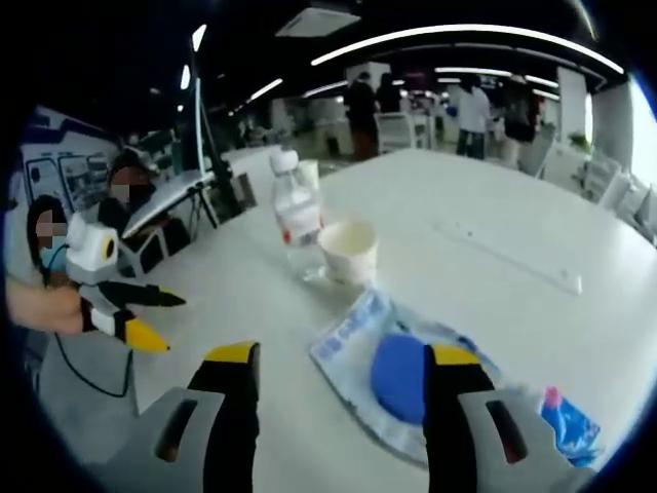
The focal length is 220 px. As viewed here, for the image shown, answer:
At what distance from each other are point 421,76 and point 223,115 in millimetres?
3770

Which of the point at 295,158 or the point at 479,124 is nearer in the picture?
the point at 295,158

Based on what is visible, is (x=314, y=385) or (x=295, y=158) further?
(x=295, y=158)

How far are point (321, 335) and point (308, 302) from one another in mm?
66

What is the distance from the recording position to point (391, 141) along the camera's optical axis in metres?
2.385

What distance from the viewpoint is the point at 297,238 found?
259mm

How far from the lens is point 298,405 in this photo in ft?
0.548

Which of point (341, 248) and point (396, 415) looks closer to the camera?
point (396, 415)

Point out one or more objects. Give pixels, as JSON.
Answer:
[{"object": "flat clear packet", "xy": [404, 375]}, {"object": "crumpled blue wrapper", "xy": [568, 426]}]

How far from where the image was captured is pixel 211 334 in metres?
0.246

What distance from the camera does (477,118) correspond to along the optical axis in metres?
1.742

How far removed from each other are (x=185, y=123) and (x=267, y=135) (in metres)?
4.503

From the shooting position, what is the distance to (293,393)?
0.177 m

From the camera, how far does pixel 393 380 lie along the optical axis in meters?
0.166

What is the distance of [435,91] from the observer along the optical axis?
2.399 m

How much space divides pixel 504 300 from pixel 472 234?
0.151 m

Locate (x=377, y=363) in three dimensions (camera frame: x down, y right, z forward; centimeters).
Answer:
(10.6, 3.6, 18.3)

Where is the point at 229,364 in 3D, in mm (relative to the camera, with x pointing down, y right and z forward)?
(49, -47, 76)
